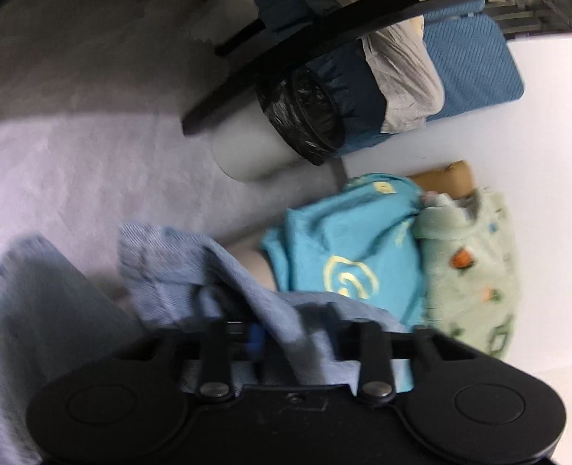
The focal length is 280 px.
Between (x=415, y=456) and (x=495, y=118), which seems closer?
(x=415, y=456)

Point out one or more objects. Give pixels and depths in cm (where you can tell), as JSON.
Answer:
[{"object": "jeans", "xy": [178, 256]}, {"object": "black liner", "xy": [290, 126], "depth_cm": 48.5}]

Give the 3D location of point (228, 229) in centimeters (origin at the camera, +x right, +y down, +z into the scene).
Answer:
(-13.1, -0.6, 62.1)

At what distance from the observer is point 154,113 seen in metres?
0.506

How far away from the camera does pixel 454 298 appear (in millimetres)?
412

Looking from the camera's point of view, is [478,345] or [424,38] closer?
[478,345]

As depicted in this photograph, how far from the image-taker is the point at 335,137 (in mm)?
593

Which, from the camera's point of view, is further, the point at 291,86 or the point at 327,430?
the point at 291,86

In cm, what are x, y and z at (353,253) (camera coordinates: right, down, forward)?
(6.7, 2.1, 27.0)

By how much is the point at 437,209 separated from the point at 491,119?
642 mm

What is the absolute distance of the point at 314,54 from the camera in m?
0.374

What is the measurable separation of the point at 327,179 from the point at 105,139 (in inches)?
31.89

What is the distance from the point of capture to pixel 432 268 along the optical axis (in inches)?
16.37

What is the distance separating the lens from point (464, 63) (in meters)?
0.620

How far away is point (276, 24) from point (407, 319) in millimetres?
721

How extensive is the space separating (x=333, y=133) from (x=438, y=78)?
0.298 m

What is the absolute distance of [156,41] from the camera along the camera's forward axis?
51.7 cm

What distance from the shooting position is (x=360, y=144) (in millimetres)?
625
